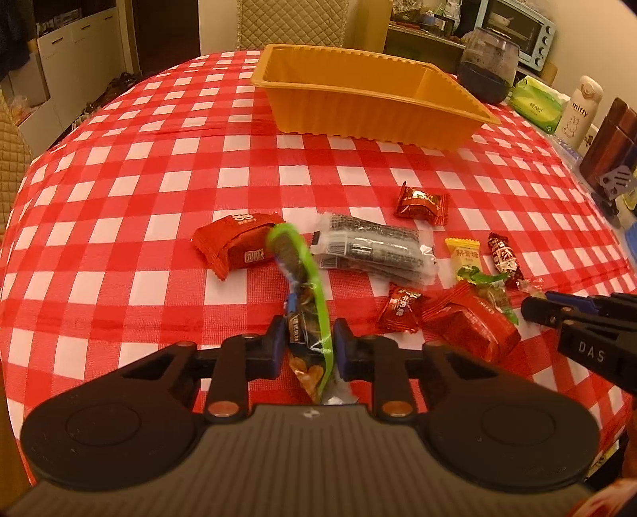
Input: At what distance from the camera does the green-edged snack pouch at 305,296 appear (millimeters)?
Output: Close to 141 millimeters.
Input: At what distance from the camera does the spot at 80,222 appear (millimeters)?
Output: Close to 208 millimeters.
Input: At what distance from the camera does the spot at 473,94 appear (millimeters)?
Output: Close to 500 millimeters.
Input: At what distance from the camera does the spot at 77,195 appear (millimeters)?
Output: Close to 228 millimeters.
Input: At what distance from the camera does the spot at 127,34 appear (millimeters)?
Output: Close to 1886 millimeters.
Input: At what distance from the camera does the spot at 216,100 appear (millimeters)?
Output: Close to 355 millimeters.
